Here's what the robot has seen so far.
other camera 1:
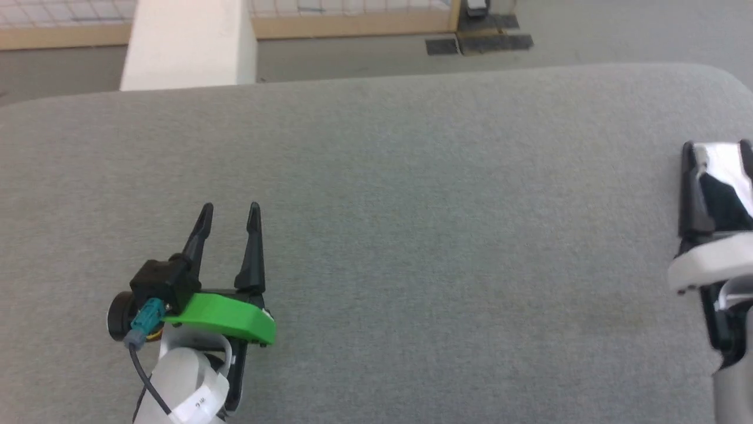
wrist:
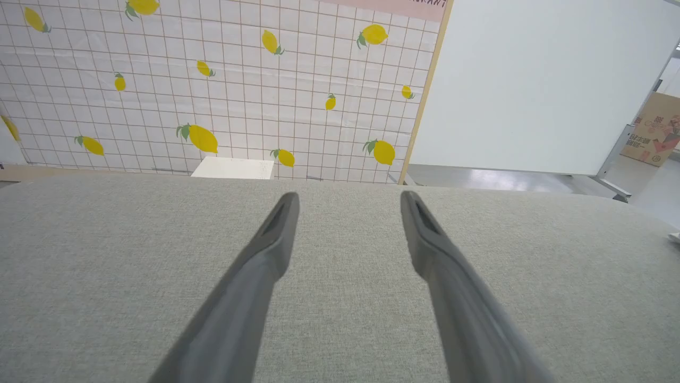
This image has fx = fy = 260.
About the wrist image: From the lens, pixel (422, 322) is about 20.6 centimeters away.
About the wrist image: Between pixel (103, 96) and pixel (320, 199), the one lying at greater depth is pixel (103, 96).
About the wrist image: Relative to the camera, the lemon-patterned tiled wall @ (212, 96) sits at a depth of 75.8 centimeters.
